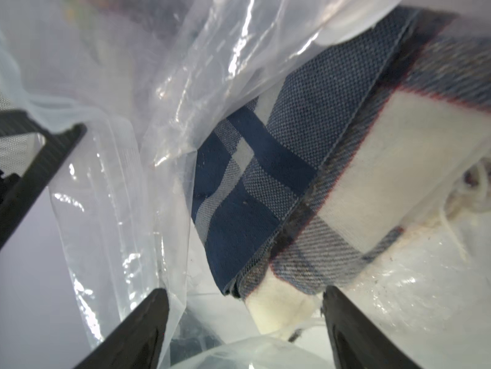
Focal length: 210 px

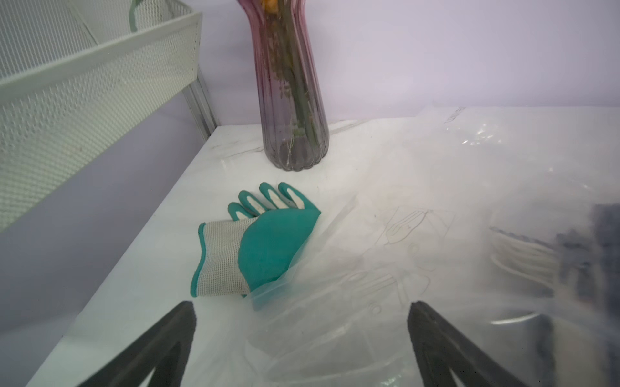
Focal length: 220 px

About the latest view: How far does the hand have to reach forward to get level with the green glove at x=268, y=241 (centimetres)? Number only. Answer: 12
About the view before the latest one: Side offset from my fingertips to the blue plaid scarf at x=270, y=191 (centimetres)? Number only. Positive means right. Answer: +2
